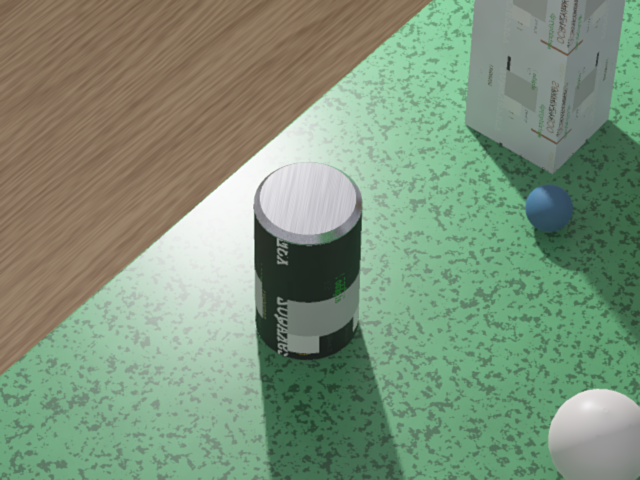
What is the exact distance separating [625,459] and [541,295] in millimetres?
172

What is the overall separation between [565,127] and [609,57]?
0.055m

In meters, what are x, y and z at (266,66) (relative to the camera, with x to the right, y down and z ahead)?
(-0.062, -0.201, 2.896)

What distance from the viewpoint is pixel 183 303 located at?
1.605 meters

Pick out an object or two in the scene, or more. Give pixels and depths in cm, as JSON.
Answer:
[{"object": "can", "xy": [307, 260], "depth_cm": 149.5}]

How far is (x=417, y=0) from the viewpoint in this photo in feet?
9.741

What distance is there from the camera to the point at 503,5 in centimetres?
160.2

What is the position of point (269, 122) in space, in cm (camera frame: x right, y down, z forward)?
(-5.7, -13.4, 283.9)

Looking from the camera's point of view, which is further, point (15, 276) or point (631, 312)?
point (15, 276)

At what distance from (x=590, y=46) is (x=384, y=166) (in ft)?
0.544

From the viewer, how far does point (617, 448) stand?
4.820ft

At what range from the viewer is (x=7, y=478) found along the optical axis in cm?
151.5

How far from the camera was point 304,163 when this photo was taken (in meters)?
1.520

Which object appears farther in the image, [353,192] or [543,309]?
[543,309]

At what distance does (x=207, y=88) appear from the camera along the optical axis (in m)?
2.872

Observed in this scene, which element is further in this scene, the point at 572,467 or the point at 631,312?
the point at 631,312

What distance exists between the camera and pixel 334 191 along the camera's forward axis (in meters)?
1.505

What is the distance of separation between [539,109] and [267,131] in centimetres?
120.3
